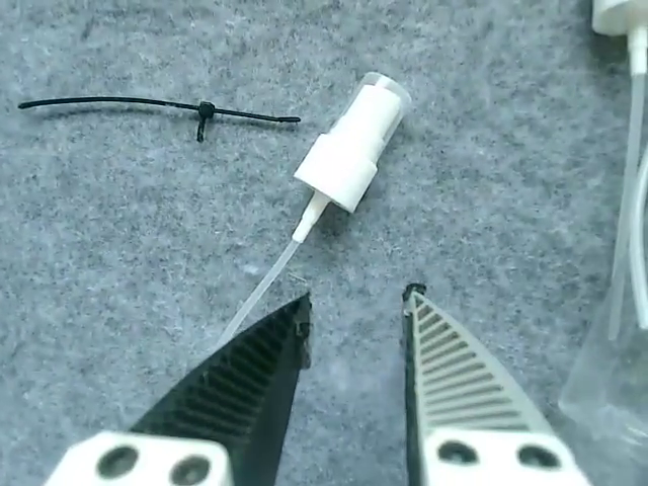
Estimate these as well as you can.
does the spot at pixel (223, 125) sit further than 0.3 m away from the lens Answer: No
Is the spot at pixel (401, 36) less than 0.2 m from the camera? Answer: Yes
how far between the spot at pixel (401, 36) and the spot at pixel (135, 213)
Measure in m. Answer: Approximately 0.117 m.
What's the camera depth reading for the spot at pixel (580, 391)? Measure in m. Answer: The spot at pixel (580, 391) sits about 0.149 m away.
What's the depth to the spot at pixel (352, 300)? Measure in m. Answer: Maybe 0.162 m.
distance from the spot at pixel (352, 300) to the spot at pixel (550, 106)? Measure in m. Answer: About 0.091 m.
